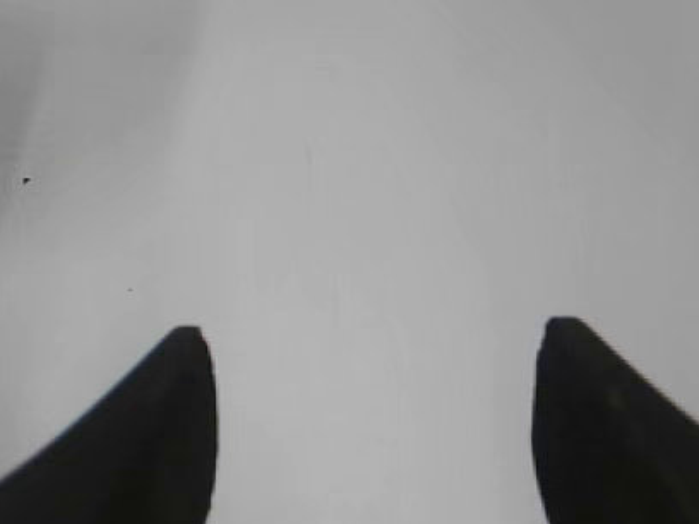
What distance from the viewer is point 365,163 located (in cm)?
45.2

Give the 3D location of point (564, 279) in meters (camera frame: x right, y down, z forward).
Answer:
(0.106, 0.009, 0.411)

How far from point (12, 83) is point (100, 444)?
17.60 inches

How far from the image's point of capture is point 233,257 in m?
0.422

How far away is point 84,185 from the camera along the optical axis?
0.447 metres

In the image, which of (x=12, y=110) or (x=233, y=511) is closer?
(x=233, y=511)

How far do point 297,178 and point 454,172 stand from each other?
0.278ft

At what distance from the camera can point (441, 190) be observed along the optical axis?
442 mm

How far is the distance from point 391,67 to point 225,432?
0.235 metres

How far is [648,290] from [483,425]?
0.361ft

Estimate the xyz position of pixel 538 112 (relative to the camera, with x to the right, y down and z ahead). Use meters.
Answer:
(0.108, -0.085, 0.470)

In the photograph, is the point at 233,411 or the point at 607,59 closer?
the point at 233,411

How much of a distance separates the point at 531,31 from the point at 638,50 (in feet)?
0.212

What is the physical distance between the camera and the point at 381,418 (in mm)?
376

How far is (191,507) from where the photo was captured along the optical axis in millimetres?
107

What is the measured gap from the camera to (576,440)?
0.101 metres

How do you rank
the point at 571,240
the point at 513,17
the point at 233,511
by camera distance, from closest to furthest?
the point at 233,511 → the point at 571,240 → the point at 513,17

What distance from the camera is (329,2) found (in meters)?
0.522

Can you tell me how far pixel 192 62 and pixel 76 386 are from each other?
205 millimetres

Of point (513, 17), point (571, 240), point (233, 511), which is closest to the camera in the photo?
point (233, 511)

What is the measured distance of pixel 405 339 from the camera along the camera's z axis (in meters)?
0.396

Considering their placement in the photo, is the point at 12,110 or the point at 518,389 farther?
the point at 12,110

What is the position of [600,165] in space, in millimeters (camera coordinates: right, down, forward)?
(136, -53, 449)
